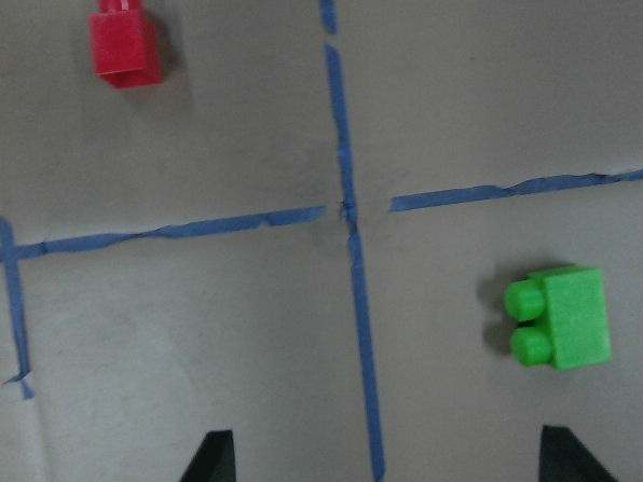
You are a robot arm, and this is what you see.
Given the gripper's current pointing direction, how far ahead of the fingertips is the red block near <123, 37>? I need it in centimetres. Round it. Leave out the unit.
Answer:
17
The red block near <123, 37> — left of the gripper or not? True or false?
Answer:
True.
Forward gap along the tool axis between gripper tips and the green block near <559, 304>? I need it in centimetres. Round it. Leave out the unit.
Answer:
17
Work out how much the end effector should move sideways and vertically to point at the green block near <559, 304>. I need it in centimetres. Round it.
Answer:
12 to the right / 1 up
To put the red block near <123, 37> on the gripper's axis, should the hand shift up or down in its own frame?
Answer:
up
